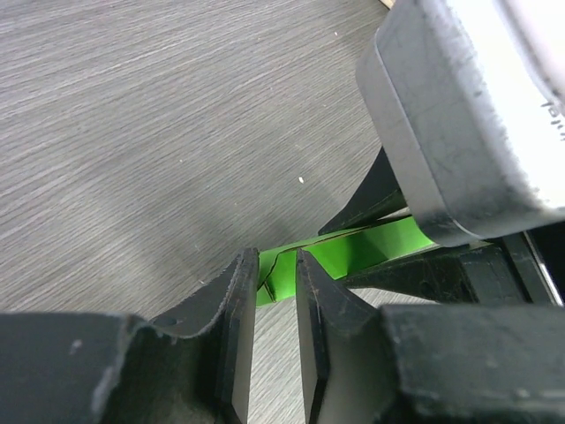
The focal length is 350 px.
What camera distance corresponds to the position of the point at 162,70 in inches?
10.08

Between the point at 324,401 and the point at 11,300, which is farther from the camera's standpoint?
the point at 11,300

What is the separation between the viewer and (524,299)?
0.097 m

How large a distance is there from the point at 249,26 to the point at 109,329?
32.3cm

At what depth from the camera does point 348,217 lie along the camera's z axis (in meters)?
0.179

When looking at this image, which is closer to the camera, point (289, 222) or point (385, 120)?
point (385, 120)

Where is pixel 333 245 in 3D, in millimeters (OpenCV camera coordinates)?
(26, 16, 182)

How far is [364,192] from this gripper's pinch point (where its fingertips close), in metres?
0.052

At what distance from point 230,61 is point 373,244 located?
19.4 cm

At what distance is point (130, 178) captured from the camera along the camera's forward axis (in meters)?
0.225

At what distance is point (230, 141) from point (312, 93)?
0.100 meters

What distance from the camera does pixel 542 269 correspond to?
0.327 feet

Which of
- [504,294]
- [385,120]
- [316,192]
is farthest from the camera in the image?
[316,192]

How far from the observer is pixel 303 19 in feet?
1.100

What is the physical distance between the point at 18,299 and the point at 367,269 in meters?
0.186

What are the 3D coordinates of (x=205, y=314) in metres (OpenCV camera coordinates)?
(-0.018, 0.023, 0.078)

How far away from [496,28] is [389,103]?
0.019 metres

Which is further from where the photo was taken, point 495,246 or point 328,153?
point 328,153

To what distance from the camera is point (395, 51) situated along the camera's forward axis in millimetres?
55

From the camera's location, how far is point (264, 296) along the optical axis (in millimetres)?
160

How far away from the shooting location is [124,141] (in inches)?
9.05

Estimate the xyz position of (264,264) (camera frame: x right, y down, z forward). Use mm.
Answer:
(-9, 24, 163)

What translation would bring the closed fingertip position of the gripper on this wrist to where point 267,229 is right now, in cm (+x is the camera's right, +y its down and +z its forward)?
(-0.8, -0.7, 11.0)

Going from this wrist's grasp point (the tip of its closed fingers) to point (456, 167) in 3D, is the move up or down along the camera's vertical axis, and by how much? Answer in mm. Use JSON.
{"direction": "up", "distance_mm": 25}

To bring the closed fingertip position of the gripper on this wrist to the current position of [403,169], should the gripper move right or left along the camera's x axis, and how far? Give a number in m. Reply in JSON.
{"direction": "right", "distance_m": 0.025}

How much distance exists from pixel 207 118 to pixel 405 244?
168 millimetres

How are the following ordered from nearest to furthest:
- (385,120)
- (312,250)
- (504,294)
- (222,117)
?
(385,120) < (504,294) < (312,250) < (222,117)
